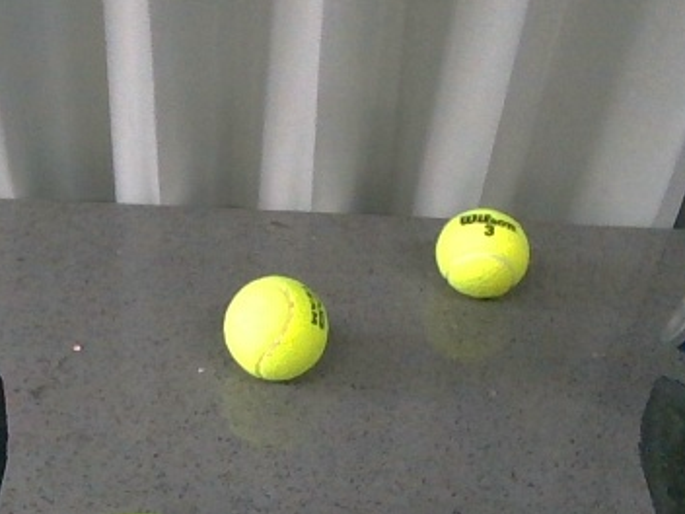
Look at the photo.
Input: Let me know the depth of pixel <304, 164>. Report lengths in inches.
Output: The depth is 26.9 in.
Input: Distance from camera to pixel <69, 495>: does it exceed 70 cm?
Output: Nope.
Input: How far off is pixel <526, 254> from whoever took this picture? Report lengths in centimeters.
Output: 60.9 cm.
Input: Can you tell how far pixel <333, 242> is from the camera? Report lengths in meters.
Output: The camera is 0.672 m from pixel <333, 242>.
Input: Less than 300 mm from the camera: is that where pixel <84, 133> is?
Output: Nope.
